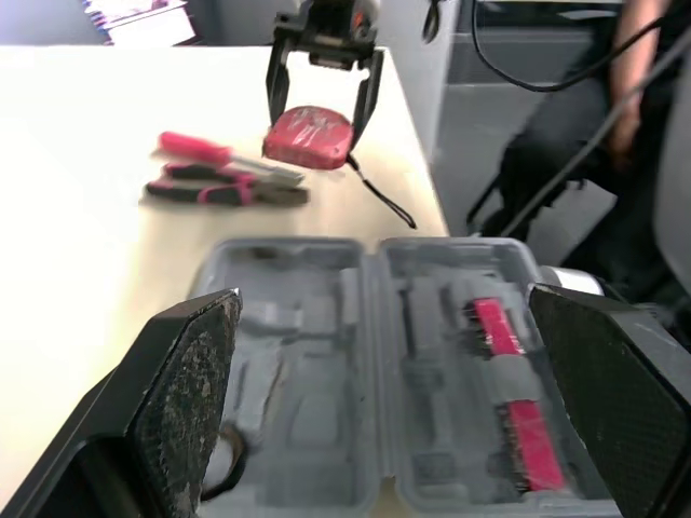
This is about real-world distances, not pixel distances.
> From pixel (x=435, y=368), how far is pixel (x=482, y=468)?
5.9 cm
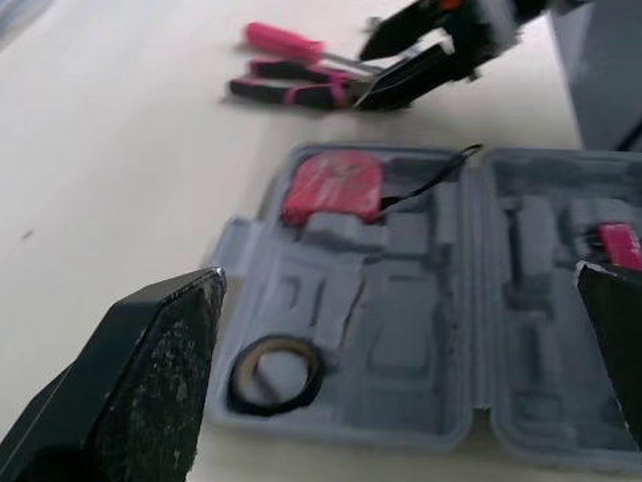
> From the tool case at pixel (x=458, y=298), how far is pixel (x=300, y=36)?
30.0 cm
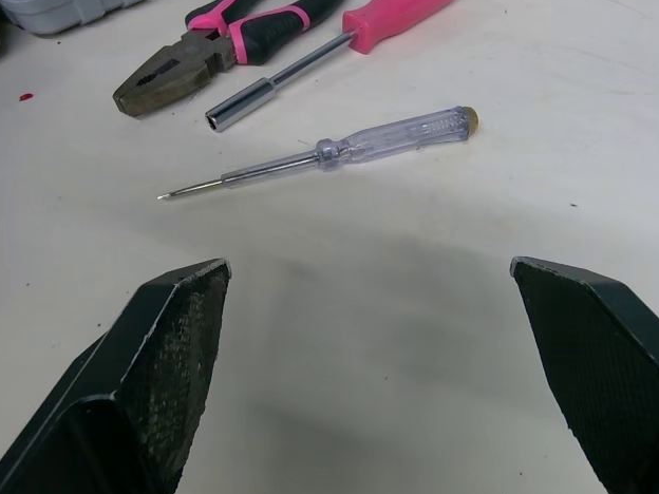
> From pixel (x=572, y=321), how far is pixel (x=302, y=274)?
8.0 cm
